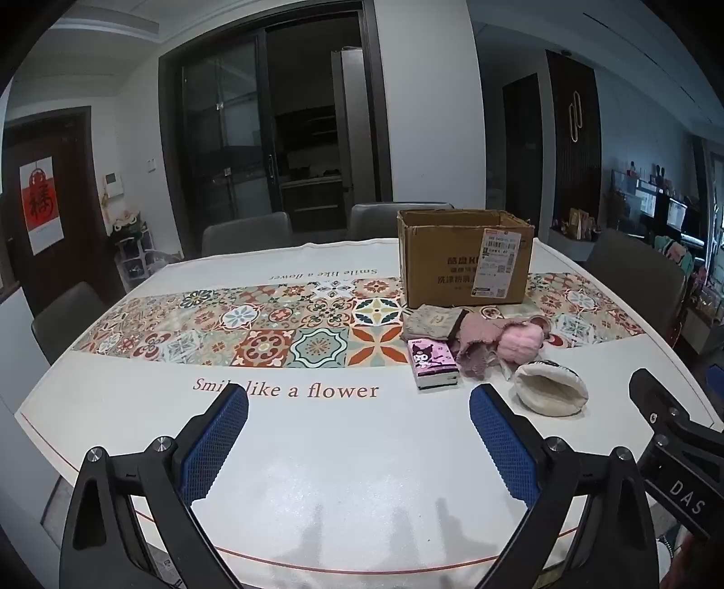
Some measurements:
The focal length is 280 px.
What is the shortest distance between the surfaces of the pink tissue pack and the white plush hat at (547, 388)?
6.6cm
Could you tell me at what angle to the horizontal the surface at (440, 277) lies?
89°
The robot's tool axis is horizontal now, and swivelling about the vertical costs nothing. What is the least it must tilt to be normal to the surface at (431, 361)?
89°
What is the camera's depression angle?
28°
